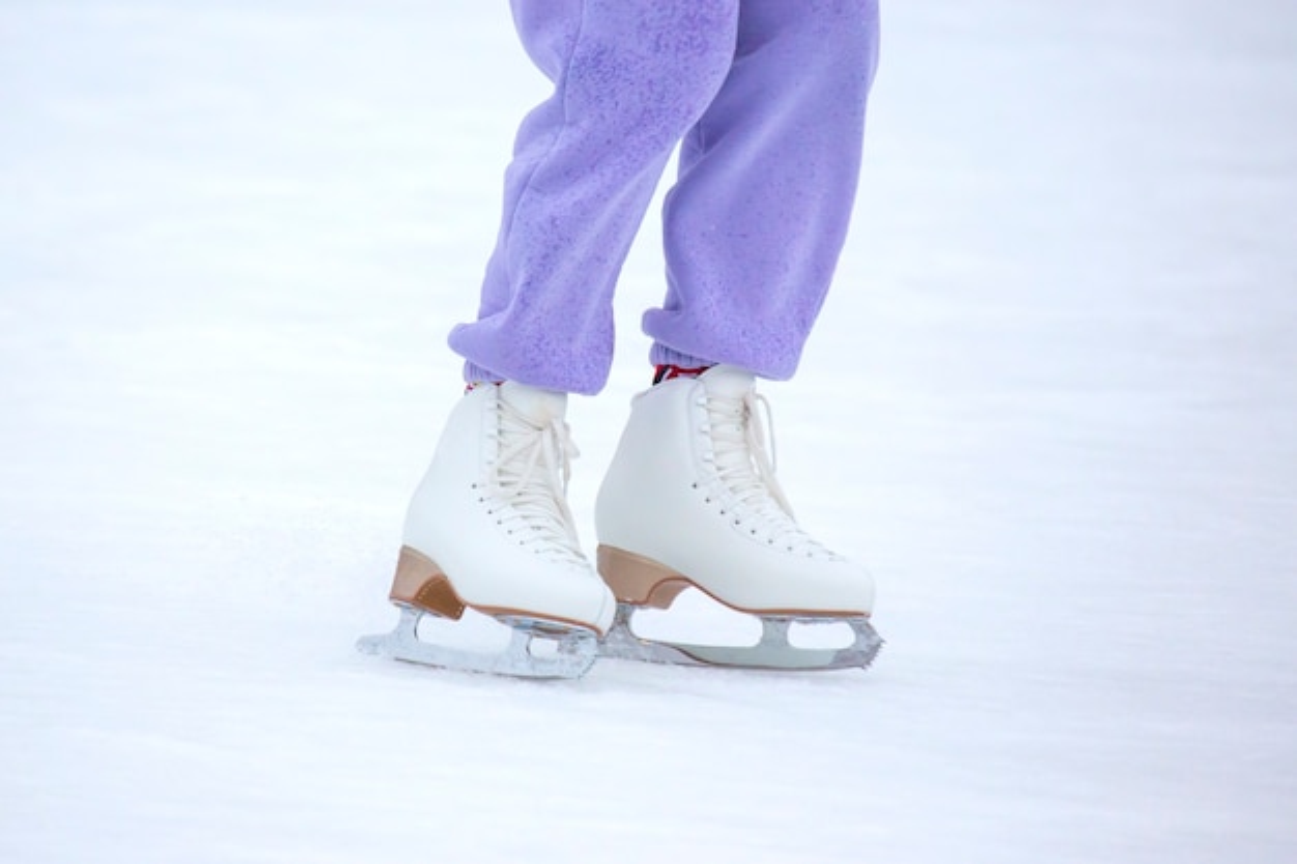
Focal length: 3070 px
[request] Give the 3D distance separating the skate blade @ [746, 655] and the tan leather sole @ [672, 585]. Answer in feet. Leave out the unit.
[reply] 0.3
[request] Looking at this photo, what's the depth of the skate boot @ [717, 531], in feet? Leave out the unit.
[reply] 9.3
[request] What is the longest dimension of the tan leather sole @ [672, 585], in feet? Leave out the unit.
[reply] 0.8
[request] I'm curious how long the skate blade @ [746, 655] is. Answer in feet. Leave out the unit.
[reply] 0.8
